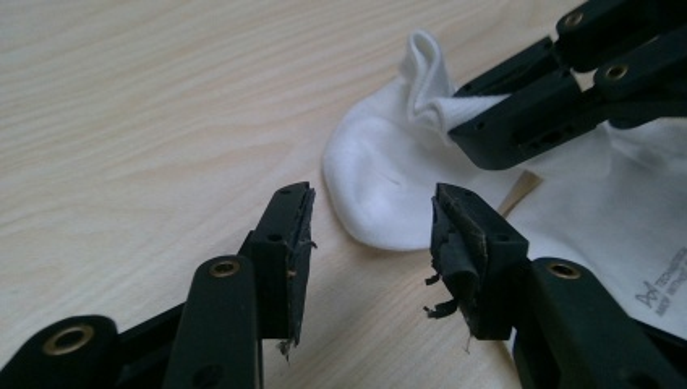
The spot at pixel (519, 143) sits 11.3cm from the camera.
The camera's distance to the spot at pixel (358, 234) comes out to 13.4cm.
From the viewpoint of this photo, the spot at pixel (154, 85) is 16.6cm away.
The vector from the spot at pixel (76, 49) to the spot at pixel (631, 286) has a length of 27.3cm.
The spot at pixel (631, 286) appears at a camera distance of 14.3cm.
Comparing how far the spot at pixel (76, 49) and the spot at pixel (130, 297) are from the camera, the farther is the spot at pixel (76, 49).
In this image, the depth of the spot at pixel (245, 46) is roughly 19.1cm.
